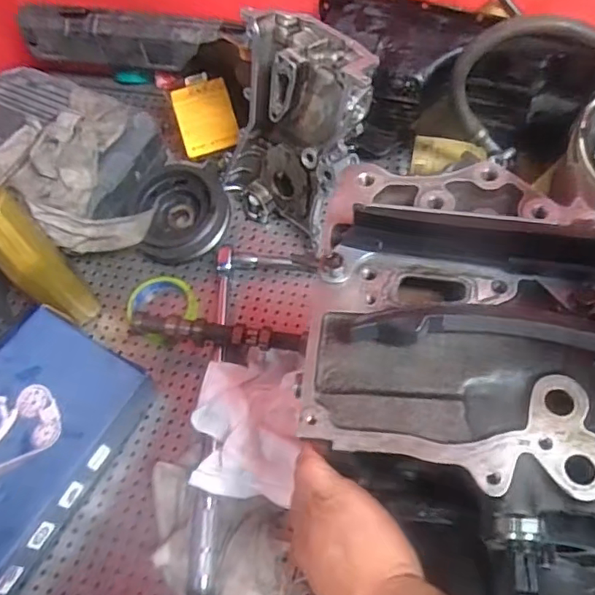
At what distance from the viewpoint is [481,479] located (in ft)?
0.798

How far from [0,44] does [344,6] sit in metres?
0.597

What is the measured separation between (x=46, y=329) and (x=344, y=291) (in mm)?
478

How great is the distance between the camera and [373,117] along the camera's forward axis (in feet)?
2.449

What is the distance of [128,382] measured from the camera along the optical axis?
0.664 meters

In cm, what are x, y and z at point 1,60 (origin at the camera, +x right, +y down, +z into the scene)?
(-49.4, -39.7, 95.9)

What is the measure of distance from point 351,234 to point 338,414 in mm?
105

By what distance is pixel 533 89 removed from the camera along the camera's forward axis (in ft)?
2.261

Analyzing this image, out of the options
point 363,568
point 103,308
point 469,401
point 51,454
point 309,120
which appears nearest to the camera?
point 469,401

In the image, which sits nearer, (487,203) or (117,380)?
(487,203)

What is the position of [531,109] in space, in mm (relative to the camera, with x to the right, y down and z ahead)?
(313, -251, 711)

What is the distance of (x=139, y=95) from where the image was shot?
37.41 inches

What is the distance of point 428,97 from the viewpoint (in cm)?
73.7

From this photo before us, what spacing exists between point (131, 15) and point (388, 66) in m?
0.429

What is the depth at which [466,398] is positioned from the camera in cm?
26.6

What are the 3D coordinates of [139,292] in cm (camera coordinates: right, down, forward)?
(-21.8, -0.7, 77.5)

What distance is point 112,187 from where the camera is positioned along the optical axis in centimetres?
77.2

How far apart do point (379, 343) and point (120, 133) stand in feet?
2.100

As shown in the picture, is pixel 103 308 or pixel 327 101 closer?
pixel 327 101

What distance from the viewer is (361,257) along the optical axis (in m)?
0.305

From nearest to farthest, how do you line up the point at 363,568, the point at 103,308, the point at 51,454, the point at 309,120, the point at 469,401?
the point at 469,401, the point at 363,568, the point at 51,454, the point at 309,120, the point at 103,308

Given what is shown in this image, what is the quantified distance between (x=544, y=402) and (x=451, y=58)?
549 mm
